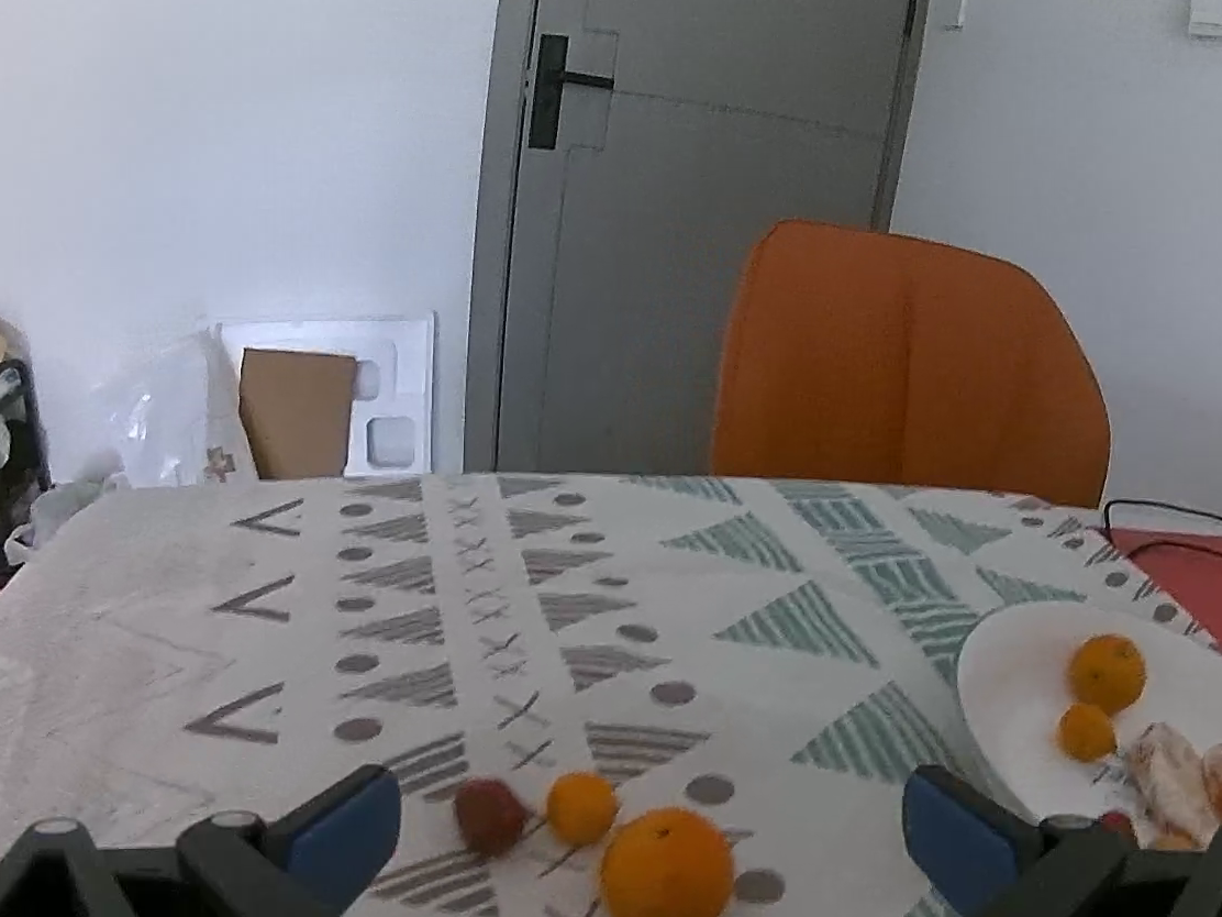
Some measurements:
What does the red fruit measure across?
0.9 inches
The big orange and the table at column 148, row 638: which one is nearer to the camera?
the big orange
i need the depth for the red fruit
9.9 inches
